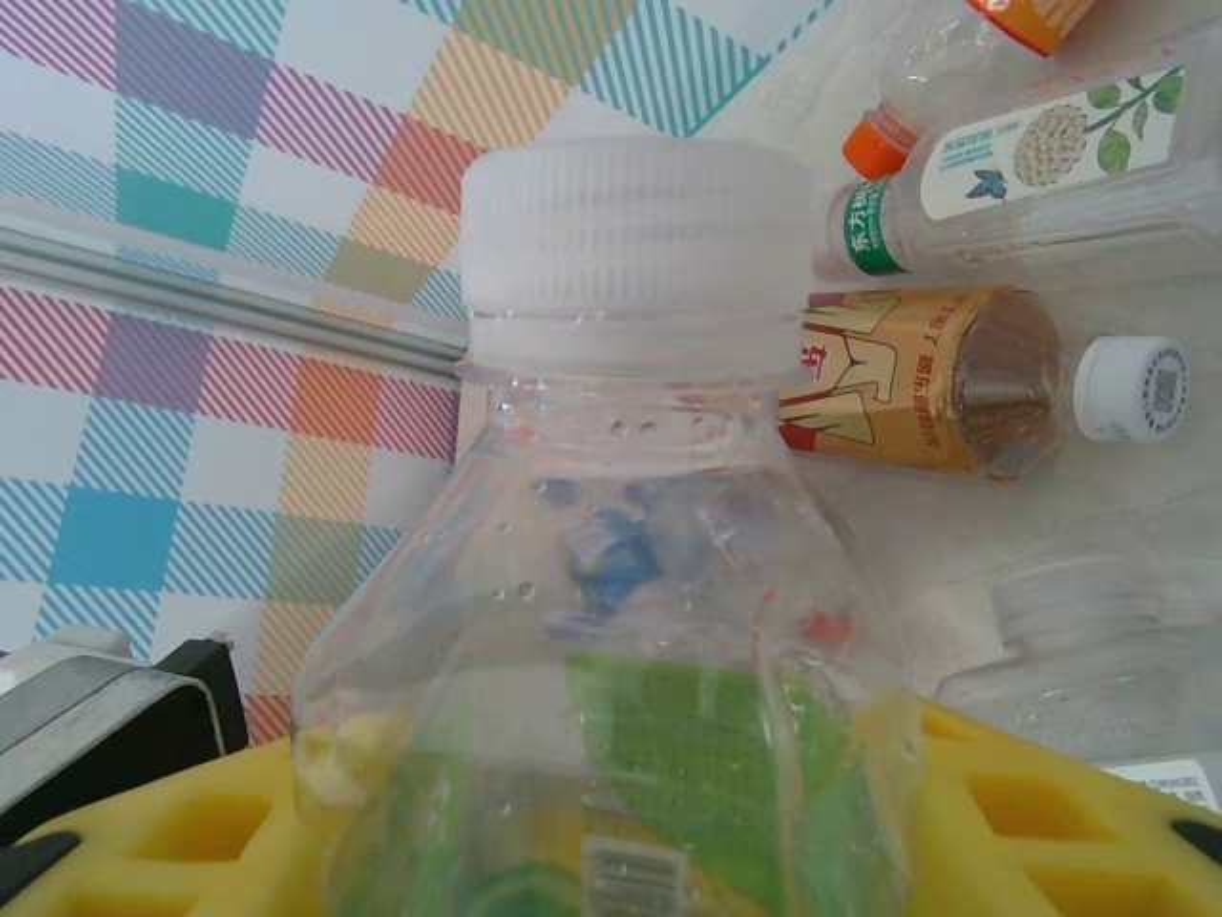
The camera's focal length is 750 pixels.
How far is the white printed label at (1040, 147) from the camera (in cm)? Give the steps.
Real size ≈ 7.5 cm
Endpoints: (922, 178), (1175, 113)
Size in pixels = √((1175 − 922)² + (178 − 113)²) = 261 px
Distance from the camera = focal length × real size / size in pixels = 750 × 7.5 / 261 = 21.6 cm
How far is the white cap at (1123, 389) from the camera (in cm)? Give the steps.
Real size ≈ 3.2 cm
Endpoints: (1074, 389), (1188, 389)
Size in pixels = 1188 − 1074 = 114 px
Distance from the camera = focal length × real size / size in pixels = 750 × 3.2 / 114 = 21.1 cm
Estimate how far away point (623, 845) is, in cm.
6.3
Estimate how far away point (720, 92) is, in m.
0.50
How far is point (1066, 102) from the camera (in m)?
0.22
